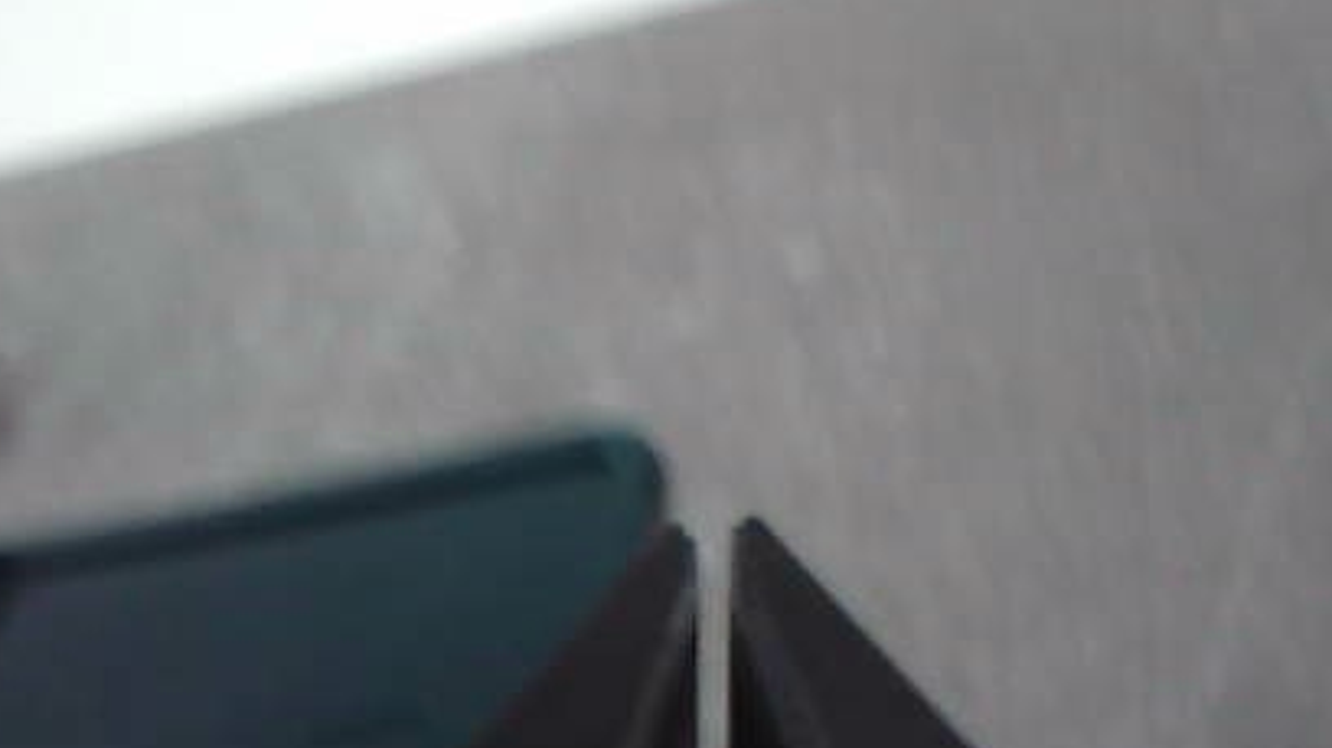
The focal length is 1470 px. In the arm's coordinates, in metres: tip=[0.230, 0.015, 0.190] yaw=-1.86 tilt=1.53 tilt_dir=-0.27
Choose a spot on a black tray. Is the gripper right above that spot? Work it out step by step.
Black tray: at (226, 716)
Where the gripper would land: below the picture
Offset right in the picture: about -0.176 m
Offset up in the picture: about 0.193 m
Picture right, in the arm's axes = (cos(yaw), sin(yaw)) = (cos(-1.86), sin(-1.86)) = (-0.285, -0.958)
Picture up, in the arm's axes = (-sin(yaw), cos(yaw)) = (0.958, -0.285)
Move = offset right * picture right + offset up * picture up = -0.176 * (-0.285, -0.958) + 0.193 * (0.958, -0.285) = (0.235, 0.114) m
Target = tip + move = (0.230, 0.015) + (0.235, 0.114) = (0.465, 0.129) m
Length of the move = sqrt(0.235^2 + 0.114^2) = 0.261 m
Lined up (within 0.02 m)? 0.261 >= 0.02, so no
